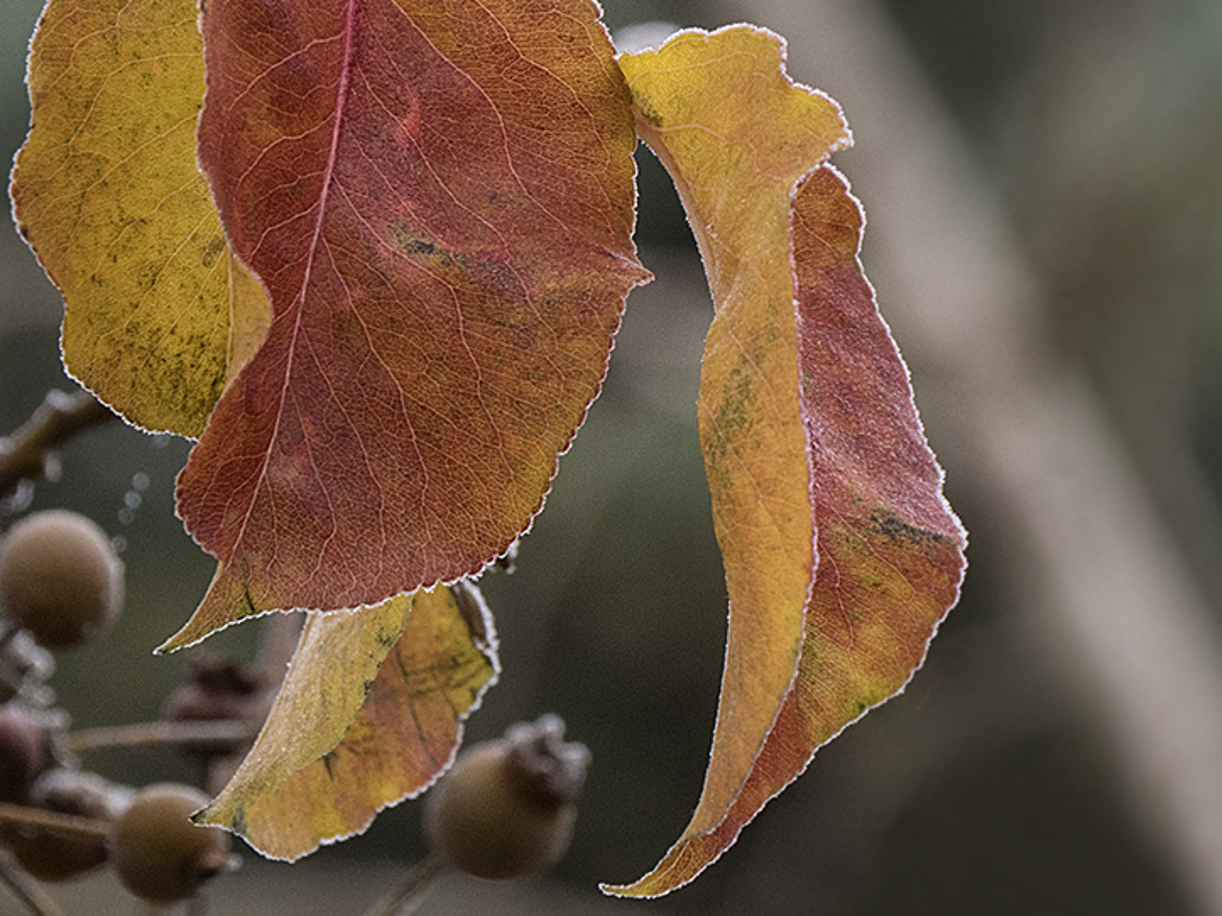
(1) Where along the depth axis is the red leaf @ 396,227, counting from the camera? Answer in a sentence.
Solution: I'd estimate 200 mm.
(2) The yellow-green leaf blade @ 134,179 — depth? Answer in a sentence.
Solution: It's roughly 210 mm from the lens.
(3) Tell me the distance from the camera to the autumn leaf @ 793,431. Tell me briefly.
Solution: 186 mm.
